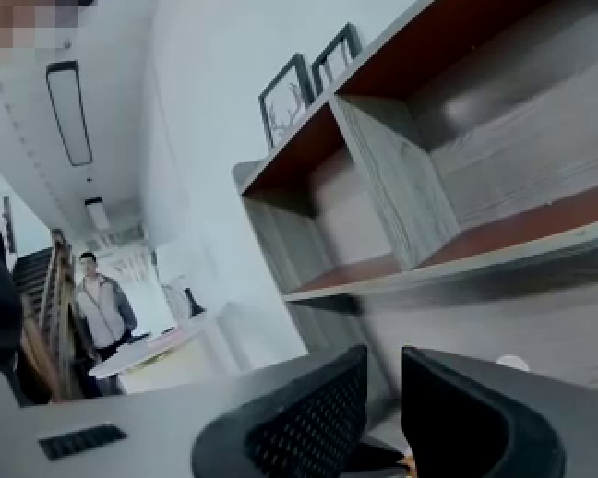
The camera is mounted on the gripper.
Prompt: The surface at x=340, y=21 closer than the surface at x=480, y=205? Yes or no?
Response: No

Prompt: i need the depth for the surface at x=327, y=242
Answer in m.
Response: 0.577 meters

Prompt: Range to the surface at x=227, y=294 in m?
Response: 1.343 meters

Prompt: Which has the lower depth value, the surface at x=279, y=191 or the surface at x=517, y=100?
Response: The surface at x=517, y=100

